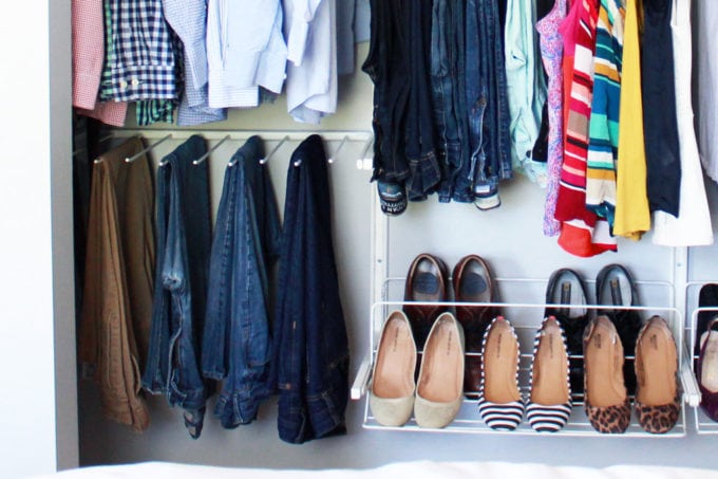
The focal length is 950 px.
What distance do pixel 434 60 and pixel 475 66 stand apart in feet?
0.32

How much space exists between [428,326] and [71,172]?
0.98 metres

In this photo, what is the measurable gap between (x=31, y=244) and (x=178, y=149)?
1.89 feet

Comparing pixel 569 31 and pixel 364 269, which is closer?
pixel 569 31

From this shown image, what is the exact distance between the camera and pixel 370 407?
2.46m

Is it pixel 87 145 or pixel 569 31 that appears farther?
pixel 87 145

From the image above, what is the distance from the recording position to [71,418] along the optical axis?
2.18m

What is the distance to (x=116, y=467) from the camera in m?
1.32

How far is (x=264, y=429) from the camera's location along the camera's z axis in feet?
8.98

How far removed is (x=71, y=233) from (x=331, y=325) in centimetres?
70

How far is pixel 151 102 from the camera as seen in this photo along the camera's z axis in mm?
2465

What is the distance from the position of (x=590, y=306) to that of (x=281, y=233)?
84cm

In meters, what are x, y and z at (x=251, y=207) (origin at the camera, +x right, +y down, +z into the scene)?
(-0.28, -0.08, 2.50)

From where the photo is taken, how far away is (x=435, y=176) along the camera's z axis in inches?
89.0

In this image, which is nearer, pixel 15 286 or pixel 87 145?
pixel 15 286

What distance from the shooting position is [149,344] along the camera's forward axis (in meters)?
2.53

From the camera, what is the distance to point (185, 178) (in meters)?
2.56

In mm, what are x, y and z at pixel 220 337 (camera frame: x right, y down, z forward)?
(-363, 257, 2498)

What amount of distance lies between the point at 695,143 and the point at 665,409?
641 mm

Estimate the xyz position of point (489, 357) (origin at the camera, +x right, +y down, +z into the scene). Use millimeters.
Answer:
(335, 304, 2453)

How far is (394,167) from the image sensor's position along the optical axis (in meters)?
2.27
